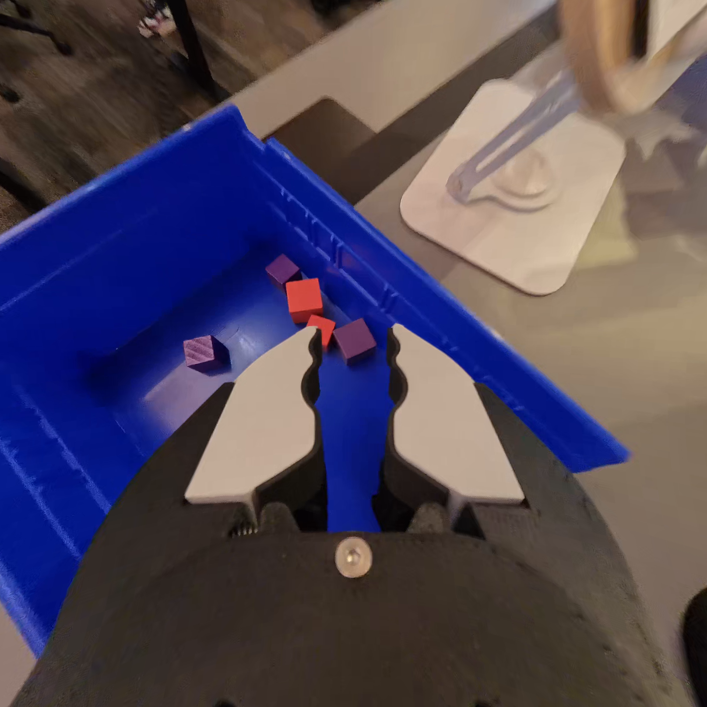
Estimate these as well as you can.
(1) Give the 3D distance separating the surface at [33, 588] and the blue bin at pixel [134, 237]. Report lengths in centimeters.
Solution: My estimate is 17.7 cm.
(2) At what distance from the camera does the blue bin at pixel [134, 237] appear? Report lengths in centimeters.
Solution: Its depth is about 18.5 cm.
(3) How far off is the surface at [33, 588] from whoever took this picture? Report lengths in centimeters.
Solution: The depth is 11.1 cm.
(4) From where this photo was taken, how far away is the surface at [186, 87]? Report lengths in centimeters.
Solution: That's 159.6 cm.
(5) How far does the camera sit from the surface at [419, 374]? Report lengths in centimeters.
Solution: Roughly 9.6 cm.
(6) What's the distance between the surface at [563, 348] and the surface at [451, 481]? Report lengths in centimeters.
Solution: Best guess: 24.8 cm.
